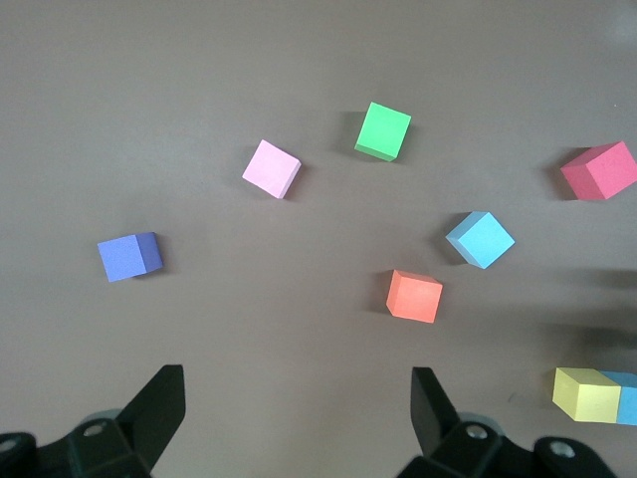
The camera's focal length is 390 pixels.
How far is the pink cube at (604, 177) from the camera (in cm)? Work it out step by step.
True size: about 7.8 cm
Edge pixels: (588, 149), (614, 193)
Apparent size = sqrt((614 - 588)^2 + (193 - 149)^2) = 51 px
Distance = focal length * true size / apparent size = 390 * 7.8 / 51 = 59.6 cm
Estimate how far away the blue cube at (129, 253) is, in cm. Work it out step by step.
True size: about 5.9 cm
Edge pixels: (125, 236), (135, 274)
Apparent size = sqrt((135 - 125)^2 + (274 - 236)^2) = 39 px
Distance = focal length * true size / apparent size = 390 * 5.9 / 39 = 59.0 cm
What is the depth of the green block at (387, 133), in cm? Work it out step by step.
True size: about 6.1 cm
Edge pixels: (362, 125), (402, 139)
Apparent size = sqrt((402 - 362)^2 + (139 - 125)^2) = 42 px
Distance = focal length * true size / apparent size = 390 * 6.1 / 42 = 56.6 cm
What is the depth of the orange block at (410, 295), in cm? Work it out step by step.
True size: about 7.3 cm
Edge pixels: (389, 291), (438, 301)
Apparent size = sqrt((438 - 389)^2 + (301 - 291)^2) = 50 px
Distance = focal length * true size / apparent size = 390 * 7.3 / 50 = 56.9 cm
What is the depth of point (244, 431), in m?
0.659
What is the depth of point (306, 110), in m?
0.600
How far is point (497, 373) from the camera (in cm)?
64.1
